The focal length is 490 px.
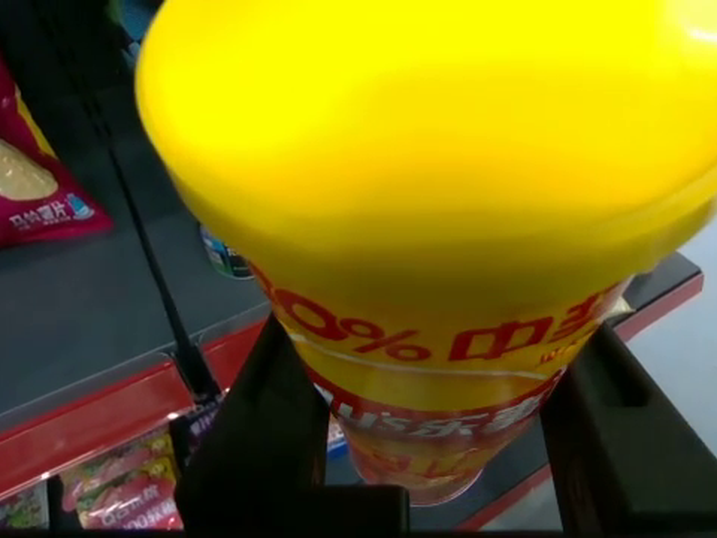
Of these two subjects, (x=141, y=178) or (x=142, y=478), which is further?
(x=142, y=478)

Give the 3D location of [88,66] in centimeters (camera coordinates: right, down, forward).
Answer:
(-25.0, -18.9, 47.0)

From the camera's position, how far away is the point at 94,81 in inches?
18.88

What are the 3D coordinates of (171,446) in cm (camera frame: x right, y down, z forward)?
(-25.6, 24.4, 67.7)

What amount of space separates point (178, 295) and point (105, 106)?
10.04 inches

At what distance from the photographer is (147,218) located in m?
0.415

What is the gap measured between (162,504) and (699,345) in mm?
1531

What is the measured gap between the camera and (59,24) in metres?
0.441

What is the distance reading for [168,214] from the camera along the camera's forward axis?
1.375 feet

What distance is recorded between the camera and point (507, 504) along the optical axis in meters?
1.045

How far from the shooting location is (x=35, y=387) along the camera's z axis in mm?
306

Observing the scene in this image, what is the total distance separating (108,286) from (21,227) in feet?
0.298

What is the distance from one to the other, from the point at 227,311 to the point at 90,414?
0.329 feet

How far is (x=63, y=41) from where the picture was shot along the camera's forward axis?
45.1cm

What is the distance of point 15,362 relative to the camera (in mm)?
321

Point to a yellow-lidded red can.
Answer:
[460, 226]

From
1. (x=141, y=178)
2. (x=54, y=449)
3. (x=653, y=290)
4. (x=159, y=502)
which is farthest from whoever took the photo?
(x=653, y=290)
